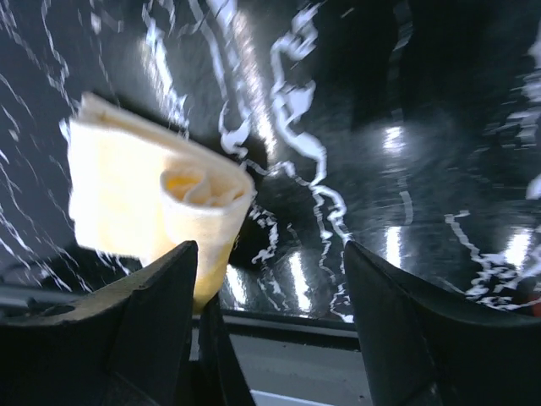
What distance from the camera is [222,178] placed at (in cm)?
20.7

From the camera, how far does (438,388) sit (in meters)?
0.07

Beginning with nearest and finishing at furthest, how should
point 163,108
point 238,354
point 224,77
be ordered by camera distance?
point 224,77 → point 163,108 → point 238,354

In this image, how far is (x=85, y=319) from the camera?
0.215ft

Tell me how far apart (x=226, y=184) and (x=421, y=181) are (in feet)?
0.38

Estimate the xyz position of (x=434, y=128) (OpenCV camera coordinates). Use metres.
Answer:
(0.085, -0.041, 0.173)

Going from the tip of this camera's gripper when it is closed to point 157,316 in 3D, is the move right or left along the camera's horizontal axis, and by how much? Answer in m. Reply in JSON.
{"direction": "left", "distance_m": 0.033}

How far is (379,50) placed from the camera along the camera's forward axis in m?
0.16

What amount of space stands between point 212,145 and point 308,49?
85 millimetres

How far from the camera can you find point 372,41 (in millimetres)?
157

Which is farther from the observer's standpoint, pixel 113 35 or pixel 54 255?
pixel 54 255

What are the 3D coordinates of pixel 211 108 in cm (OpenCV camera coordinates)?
(-3.8, -5.9, 20.0)

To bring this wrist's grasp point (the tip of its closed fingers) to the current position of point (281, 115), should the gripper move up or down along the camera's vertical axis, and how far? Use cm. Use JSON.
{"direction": "up", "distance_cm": 7.2}

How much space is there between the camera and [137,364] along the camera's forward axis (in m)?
0.08

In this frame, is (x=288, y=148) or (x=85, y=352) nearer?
(x=85, y=352)

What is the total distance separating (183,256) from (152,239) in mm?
154

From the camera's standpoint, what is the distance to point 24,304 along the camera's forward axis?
0.46 m

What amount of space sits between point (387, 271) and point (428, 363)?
3.8 centimetres

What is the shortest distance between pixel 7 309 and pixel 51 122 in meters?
0.40

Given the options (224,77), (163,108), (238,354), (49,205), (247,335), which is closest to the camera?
(224,77)

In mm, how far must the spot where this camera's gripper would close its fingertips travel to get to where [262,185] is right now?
83

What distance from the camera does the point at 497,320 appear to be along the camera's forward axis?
0.06 m

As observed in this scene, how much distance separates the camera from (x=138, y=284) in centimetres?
9.5

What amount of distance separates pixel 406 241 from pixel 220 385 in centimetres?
15.5

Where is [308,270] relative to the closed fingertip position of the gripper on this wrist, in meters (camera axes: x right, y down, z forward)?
(0.029, 0.031, 0.115)

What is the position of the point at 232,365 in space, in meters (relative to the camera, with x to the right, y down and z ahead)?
(-0.029, 0.111, 0.230)

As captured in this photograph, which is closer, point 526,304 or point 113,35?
point 113,35
